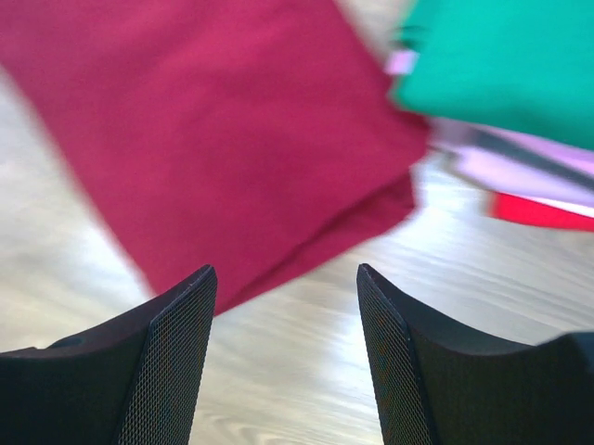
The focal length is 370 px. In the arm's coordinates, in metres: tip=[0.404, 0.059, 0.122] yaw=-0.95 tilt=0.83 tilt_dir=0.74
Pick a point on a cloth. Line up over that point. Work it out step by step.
Cloth: pixel (252, 162)
Going straight down, the gripper lands at: (311, 244)
Gap right in the image ≈ -0.040 m
Gap up in the image ≈ 0.057 m
Image right, in the arm's axes = (cos(yaw), sin(yaw)) = (cos(-0.95), sin(-0.95)) = (0.582, -0.813)
Image up, in the arm's axes = (-sin(yaw), cos(yaw)) = (0.813, 0.582)
Move = gap right × image right + gap up × image up = -0.040 × (0.582, -0.813) + 0.057 × (0.813, 0.582) = (0.023, 0.066) m
Target = tip + move = (0.404, 0.059) + (0.023, 0.066) = (0.427, 0.125) m
Length of the move = √(0.023² + 0.066²) = 0.070 m
Lined up to begin with (within 0.02 m)? 0.070 ≥ 0.02, so no
